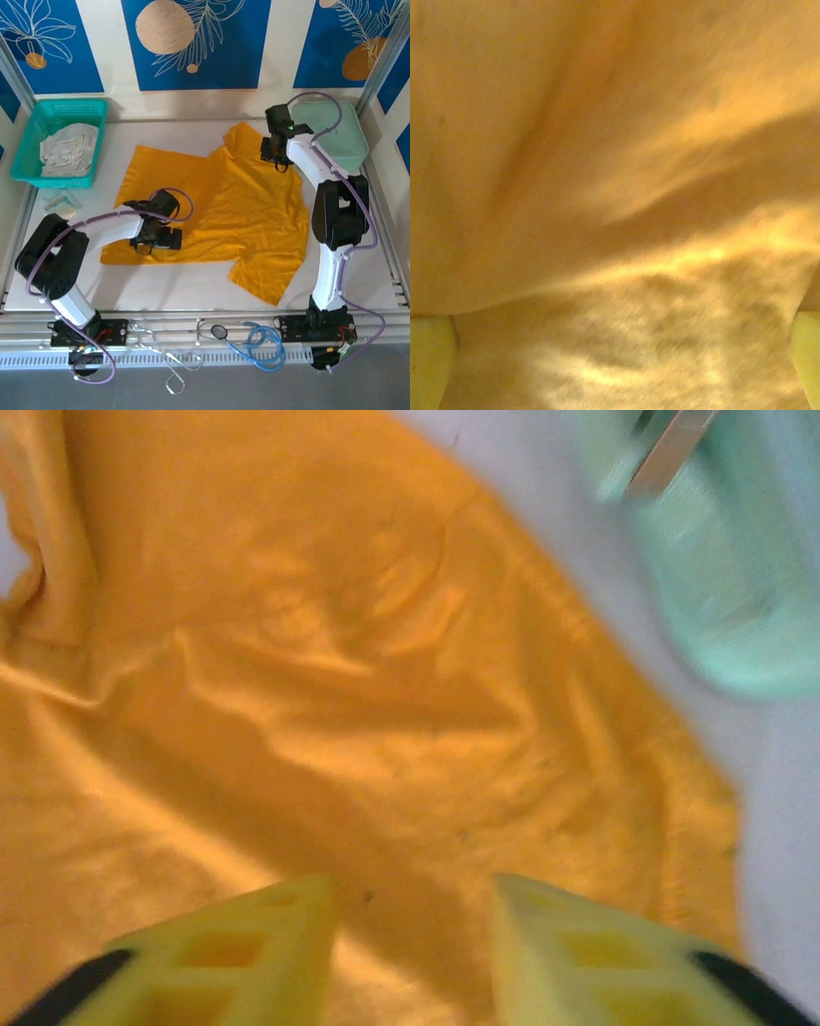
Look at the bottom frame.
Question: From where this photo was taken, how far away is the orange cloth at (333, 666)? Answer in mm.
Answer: Around 197 mm.

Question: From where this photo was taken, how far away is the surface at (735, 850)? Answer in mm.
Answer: Around 186 mm.

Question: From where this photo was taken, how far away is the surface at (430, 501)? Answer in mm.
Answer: Around 198 mm.

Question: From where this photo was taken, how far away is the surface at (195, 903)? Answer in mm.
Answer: Around 198 mm.

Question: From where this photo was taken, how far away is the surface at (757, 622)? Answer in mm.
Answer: Around 134 mm.

